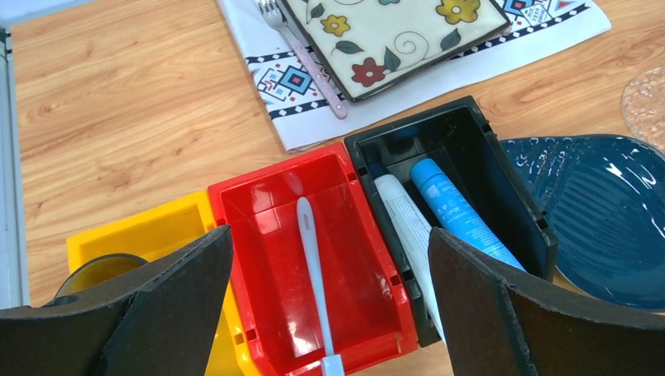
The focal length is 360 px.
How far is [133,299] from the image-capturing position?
0.075 m

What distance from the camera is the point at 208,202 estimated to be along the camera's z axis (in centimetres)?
29.1

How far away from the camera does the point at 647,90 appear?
38.9cm

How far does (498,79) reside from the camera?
40.4 cm

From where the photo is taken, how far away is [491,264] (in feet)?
0.338

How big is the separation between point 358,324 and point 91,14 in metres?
0.517

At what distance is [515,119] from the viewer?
1.268 feet

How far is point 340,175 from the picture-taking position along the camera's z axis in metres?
0.311

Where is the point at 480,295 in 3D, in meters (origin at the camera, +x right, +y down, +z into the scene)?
(0.041, 0.030, 0.097)

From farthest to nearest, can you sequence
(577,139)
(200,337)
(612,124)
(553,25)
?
(553,25), (612,124), (577,139), (200,337)

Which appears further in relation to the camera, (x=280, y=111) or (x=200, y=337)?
(x=280, y=111)

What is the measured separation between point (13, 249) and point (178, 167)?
0.228 meters

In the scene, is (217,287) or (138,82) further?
(138,82)

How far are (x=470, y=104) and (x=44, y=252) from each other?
1.461 feet

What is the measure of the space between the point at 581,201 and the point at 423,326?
0.652ft

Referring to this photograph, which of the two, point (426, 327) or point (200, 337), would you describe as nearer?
point (200, 337)

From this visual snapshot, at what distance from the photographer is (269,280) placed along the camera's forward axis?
0.336 meters

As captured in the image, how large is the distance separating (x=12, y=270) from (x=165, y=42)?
323 millimetres

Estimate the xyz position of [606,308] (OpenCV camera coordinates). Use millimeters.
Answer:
(57, 25, 73)

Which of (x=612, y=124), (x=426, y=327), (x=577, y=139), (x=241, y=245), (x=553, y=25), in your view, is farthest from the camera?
(x=553, y=25)

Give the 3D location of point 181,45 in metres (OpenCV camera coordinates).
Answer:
(-0.189, -0.179, 0.446)

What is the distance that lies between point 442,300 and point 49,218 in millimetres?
425

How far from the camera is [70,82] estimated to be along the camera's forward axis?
1.430 feet
